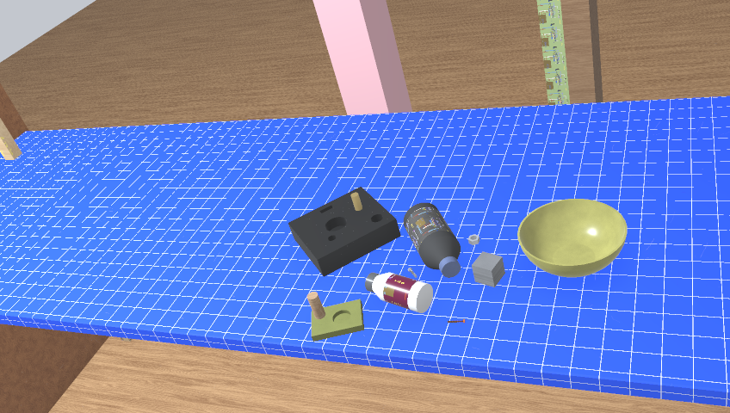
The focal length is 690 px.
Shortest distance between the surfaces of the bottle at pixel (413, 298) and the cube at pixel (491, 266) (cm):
6.6
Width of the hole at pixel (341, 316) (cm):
2.8
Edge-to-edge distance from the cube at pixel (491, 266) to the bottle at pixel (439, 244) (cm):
1.7
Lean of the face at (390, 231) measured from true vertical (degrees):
0
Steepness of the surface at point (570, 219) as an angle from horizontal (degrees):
56
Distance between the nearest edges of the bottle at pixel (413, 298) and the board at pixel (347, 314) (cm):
1.7
